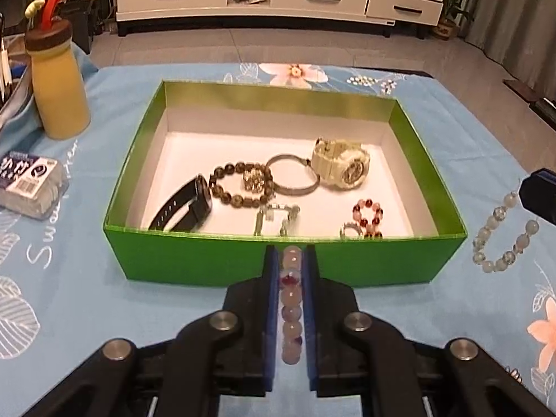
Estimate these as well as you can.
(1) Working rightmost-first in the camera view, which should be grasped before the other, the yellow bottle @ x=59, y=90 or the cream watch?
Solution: the cream watch
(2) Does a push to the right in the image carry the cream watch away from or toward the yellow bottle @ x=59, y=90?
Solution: away from
